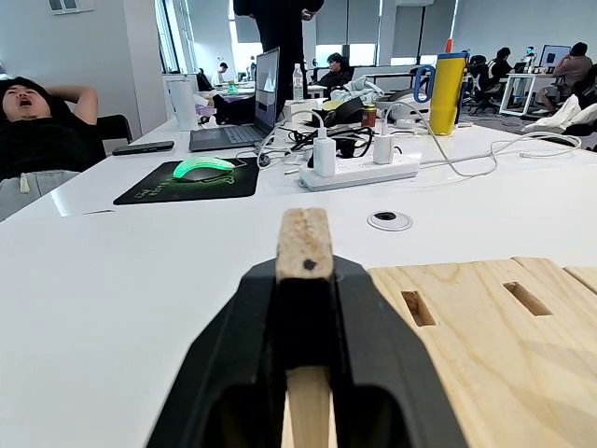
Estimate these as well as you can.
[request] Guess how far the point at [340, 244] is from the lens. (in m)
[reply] 0.335 m
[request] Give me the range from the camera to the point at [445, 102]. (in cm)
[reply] 80.4 cm
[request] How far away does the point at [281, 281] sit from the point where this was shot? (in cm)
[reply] 6.6 cm
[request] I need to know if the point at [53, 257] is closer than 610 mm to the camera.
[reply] yes
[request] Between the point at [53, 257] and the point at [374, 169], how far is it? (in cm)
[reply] 48.5 cm
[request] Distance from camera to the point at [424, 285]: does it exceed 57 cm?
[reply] no
